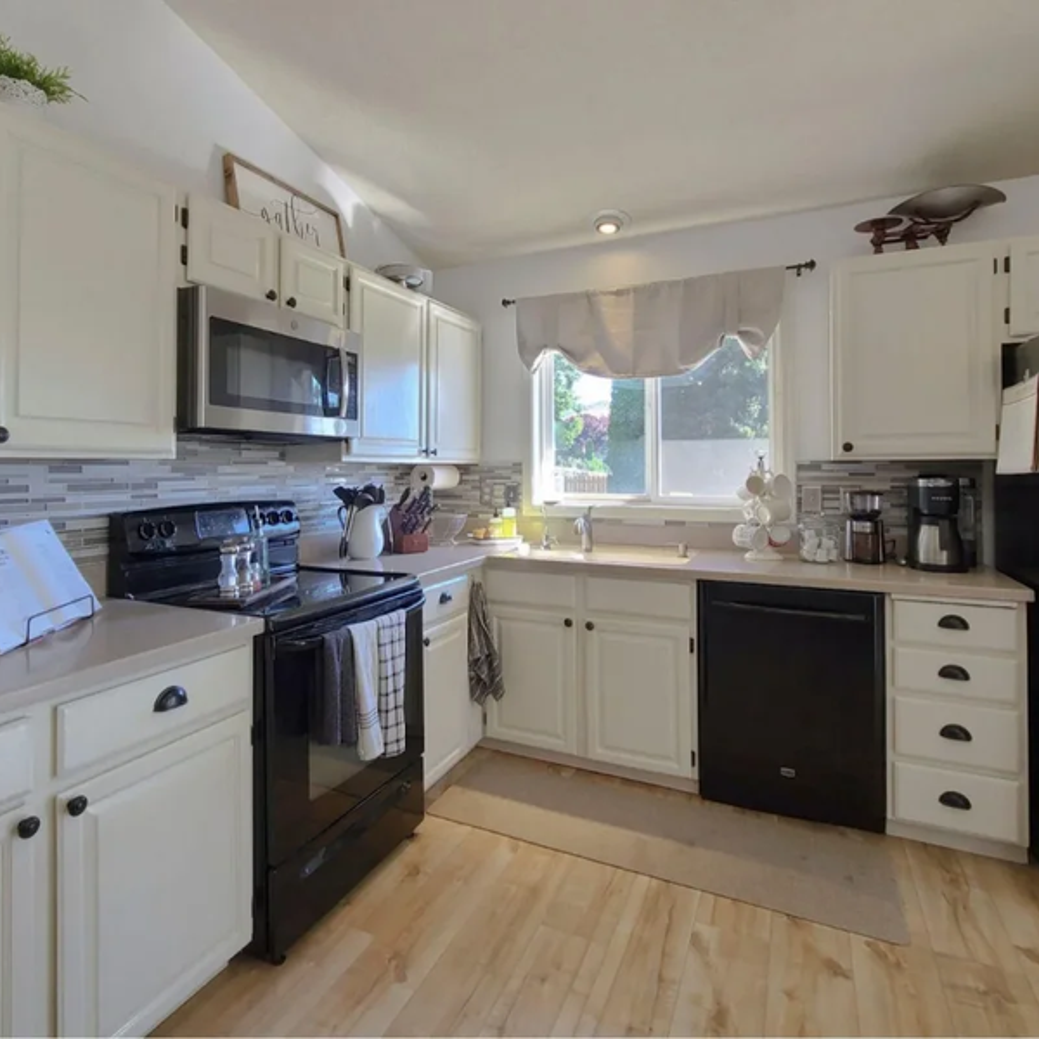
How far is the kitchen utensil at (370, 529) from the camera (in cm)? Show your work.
Opposite edges: (370, 504), (365, 560)
Actual size ≈ 23.3 cm
Apparent size = √((370 − 365)² + (560 − 504)²) = 56 px
Focal length ≈ 660 px
Distance = focal length × actual size / apparent size = 660 × 23.3 / 56 = 274.6 cm
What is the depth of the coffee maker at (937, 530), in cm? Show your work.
Opposite edges: (937, 475), (937, 571)
Actual size ≈ 35.3 cm
Apparent size = 571 − 475 = 96 px
Distance = focal length × actual size / apparent size = 660 × 35.3 / 96 = 242.7 cm
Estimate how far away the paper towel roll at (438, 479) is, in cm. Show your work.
Opposite edges: (409, 477), (461, 477)
Actual size ≈ 25.3 cm
Apparent size = 461 − 409 = 52 px
Distance = focal length × actual size / apparent size = 660 × 25.3 / 52 = 321.1 cm
